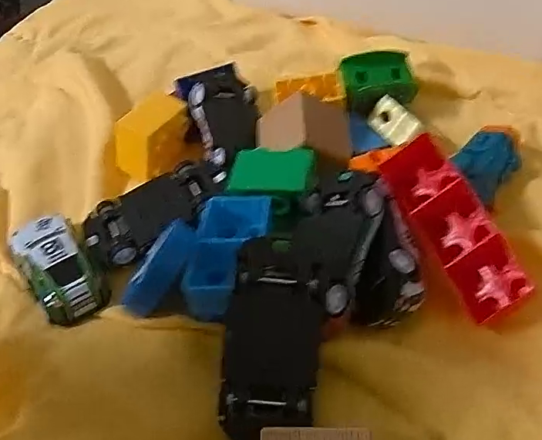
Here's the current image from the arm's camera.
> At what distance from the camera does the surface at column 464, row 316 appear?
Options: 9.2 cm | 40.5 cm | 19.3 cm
19.3 cm
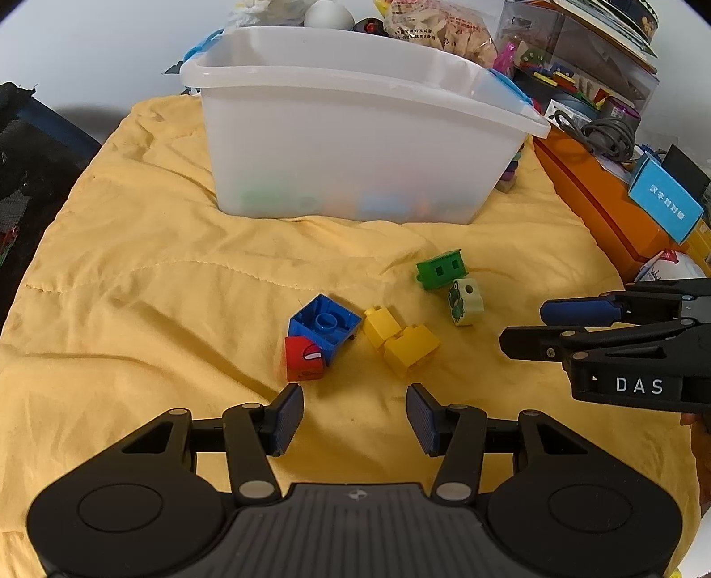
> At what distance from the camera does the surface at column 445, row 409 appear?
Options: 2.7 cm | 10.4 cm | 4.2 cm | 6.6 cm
10.4 cm
